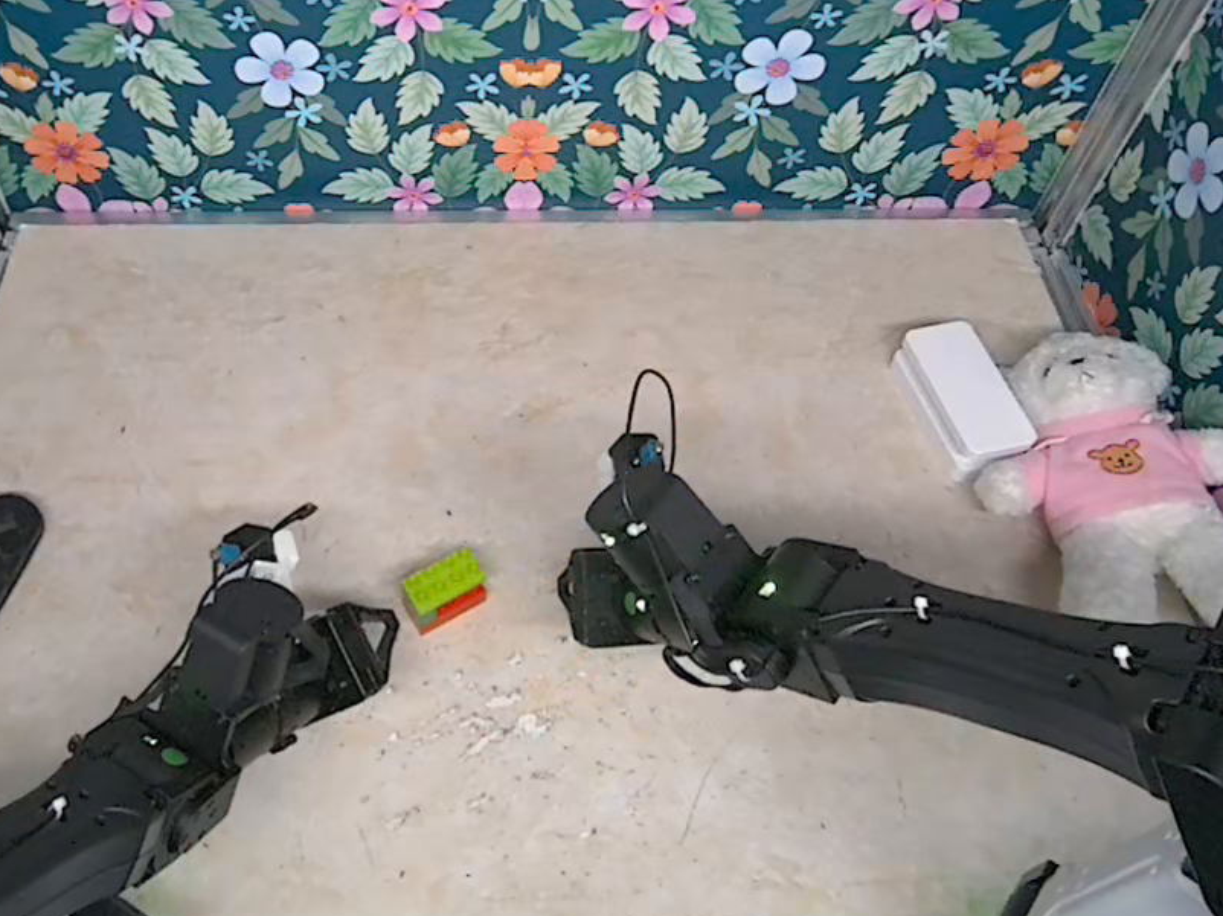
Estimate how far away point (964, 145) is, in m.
1.192
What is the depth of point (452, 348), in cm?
112.4
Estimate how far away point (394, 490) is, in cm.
102.0
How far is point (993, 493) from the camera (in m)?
0.961
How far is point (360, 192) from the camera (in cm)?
123.6
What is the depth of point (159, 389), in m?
1.086
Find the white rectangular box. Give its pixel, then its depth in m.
(958, 386), 1.034 m
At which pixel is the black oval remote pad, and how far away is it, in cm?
(0, 538), 95.1 cm
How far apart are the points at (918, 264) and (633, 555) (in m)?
0.668
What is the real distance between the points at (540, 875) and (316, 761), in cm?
18.9
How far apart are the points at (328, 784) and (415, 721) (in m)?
0.080
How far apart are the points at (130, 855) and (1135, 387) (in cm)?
88.0
